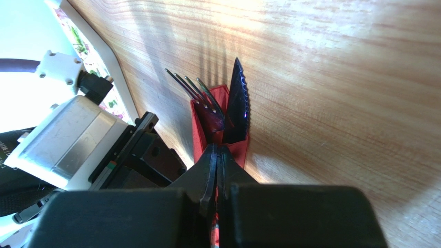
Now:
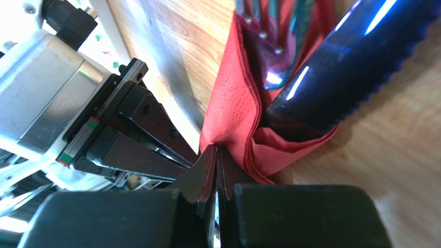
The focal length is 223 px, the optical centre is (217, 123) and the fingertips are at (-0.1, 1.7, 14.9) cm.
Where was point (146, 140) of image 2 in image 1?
[156, 177]
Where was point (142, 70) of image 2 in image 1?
[153, 120]
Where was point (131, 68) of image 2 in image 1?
[144, 119]
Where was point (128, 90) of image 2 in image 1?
[140, 135]
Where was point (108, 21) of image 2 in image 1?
[125, 94]
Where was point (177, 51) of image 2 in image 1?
[176, 113]
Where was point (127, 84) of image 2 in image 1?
[140, 131]
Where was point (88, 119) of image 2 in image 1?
[108, 162]
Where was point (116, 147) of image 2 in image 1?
[130, 183]
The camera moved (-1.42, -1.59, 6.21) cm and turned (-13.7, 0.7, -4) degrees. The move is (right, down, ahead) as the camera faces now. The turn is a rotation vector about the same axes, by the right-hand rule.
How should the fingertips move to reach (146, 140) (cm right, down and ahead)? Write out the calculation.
In image 1: (156, 177)
Lens distortion: small
Corrected for the turn = (156, 177) rotated by (13.7, -0.7, 4) degrees = (153, 118)
Disparity in y = 118 - 140 = -22 px
Pixels from centre = 118 - 123 = -5 px
Depth = (focal length · move down - pixels from centre · move ahead) / disparity = (223 · (-1.59) - (-5) · 6.21) / (-22) = (-354.57 - (-31.05)) / (-22) = -323.52 / (-22) = 14.7 cm
Right of the camera = (x - centre x) · depth / focal length = (146 - 217) · 14.7 / 223 = -4.7 cm
Down from the camera = (y - centre y) · depth / focal length = (140 - 123) · 14.7 / 223 = 1.1 cm
From the fingertips = (right, down, depth) - fingertips = (-4.7, 1.1, 14.7) - (-0.1, 1.7, 14.9) = (-4.6, -0.6, -0.2) cm
Between the fingers? maybe
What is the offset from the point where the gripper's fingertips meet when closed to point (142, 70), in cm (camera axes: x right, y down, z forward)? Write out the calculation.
In image 1: (153, 120)
Lens distortion: small
Corrected for the turn = (153, 120) rotated by (13.7, -0.7, 4) degrees = (150, 61)
Disparity in y = 61 - 70 = -9 px, too small to triangulate
Estimated depth ≈ 15.2 cm
Right of the camera = (x - centre x) · depth / focal length = (142 - 217) · 15.2 / 223 = -5.1 cm
Down from the camera = (y - centre y) · depth / focal length = (70 - 123) · 15.2 / 223 = -3.6 cm
From the fingertips = (right, down, depth) - fingertips = (-5.1, -3.6, 15.2) - (-0.1, 1.7, 14.9) = (-5.0, -5.3, 0.3) cm
Between the fingers? no
